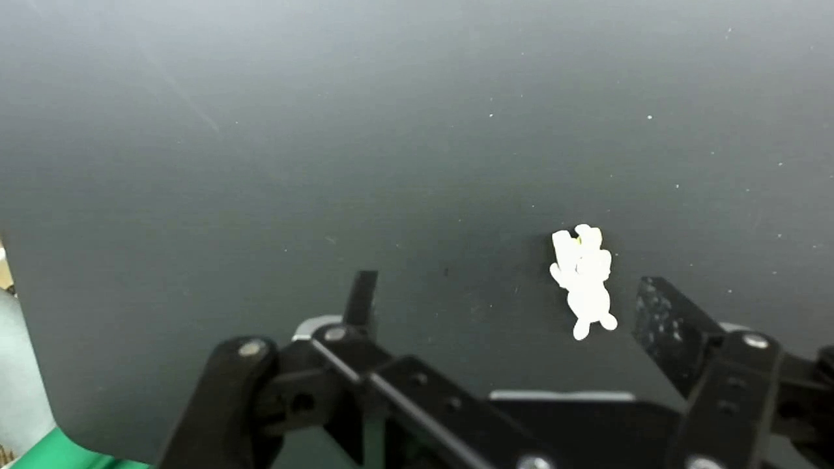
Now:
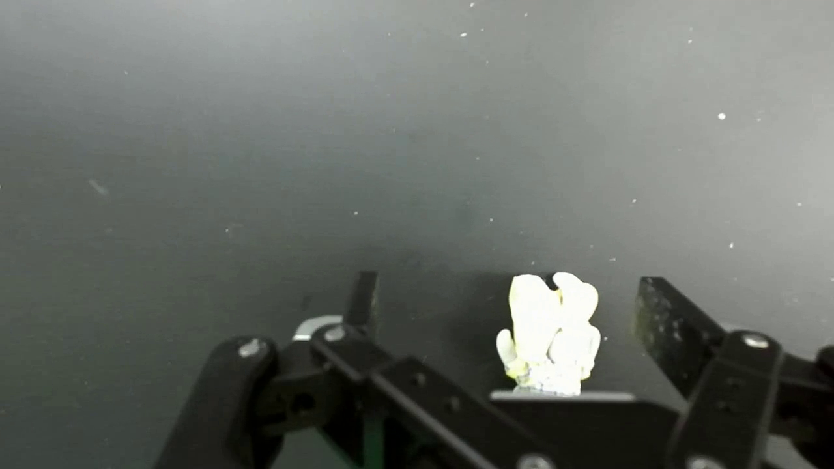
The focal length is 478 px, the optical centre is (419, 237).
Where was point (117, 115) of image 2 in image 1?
[330, 202]
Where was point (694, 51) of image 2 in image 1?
[623, 85]
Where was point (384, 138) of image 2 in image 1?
[464, 178]
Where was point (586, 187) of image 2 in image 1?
[581, 175]
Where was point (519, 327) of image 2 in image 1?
[560, 260]
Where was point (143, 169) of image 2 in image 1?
[349, 224]
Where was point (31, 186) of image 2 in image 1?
[299, 246]
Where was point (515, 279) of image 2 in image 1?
[554, 234]
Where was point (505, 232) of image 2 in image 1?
[542, 210]
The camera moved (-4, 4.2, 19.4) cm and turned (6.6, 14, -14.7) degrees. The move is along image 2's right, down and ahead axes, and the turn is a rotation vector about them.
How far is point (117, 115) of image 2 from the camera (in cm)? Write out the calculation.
Same point in image 1: (330, 202)
Lens distortion: small
Corrected for the turn = (330, 202) rotated by (-6.6, -14, 14.7) degrees = (209, 217)
Shift in y = 217 - 115 = 102 px
Pixels from centre = 217 - 237 = -20 px
Depth = (focal length * move down - pixels from centre * move ahead) / shift = (478 * 4.2 - (-20) * 19.4) / 102 = (2007.6 - (-388)) / 102 = 2395.6 / 102 = 23.5 cm
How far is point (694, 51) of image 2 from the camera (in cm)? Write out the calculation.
Same point in image 1: (623, 85)
Lens distortion: small
Corrected for the turn = (623, 85) rotated by (-6.6, -14, 14.7) degrees = (515, 189)
Shift in x = 515 - 694 = -179 px
Pixels from centre = 515 - 419 = 96 px
Depth = (focal length * move right - pixels from centre * move ahead) / shift = (478 * (-4) - 96 * 19.4) / (-179) = (-1912 - 1862.4) / (-179) = -3774.4 / (-179) = 21.1 cm
